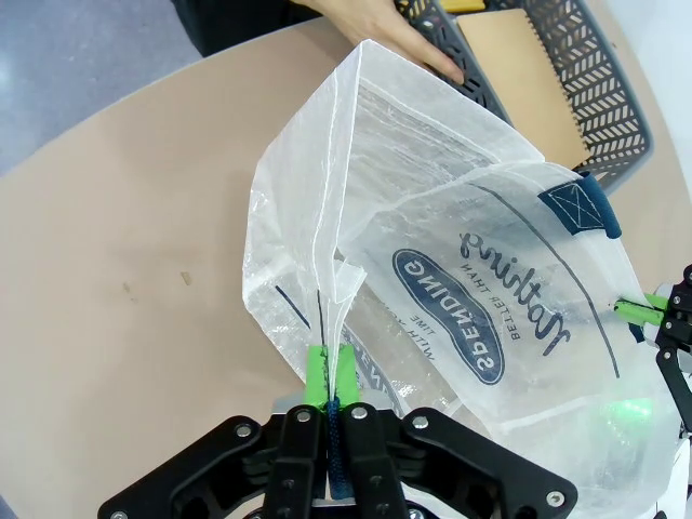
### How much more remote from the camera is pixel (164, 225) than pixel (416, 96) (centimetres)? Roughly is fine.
about 17 centimetres

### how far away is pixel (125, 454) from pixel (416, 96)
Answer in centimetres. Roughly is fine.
about 41 centimetres

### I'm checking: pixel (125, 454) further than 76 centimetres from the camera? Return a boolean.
false

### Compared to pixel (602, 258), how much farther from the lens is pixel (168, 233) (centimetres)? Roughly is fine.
about 14 centimetres

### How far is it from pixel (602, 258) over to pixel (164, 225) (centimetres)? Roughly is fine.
about 35 centimetres

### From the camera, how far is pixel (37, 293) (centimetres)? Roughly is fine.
about 30 centimetres

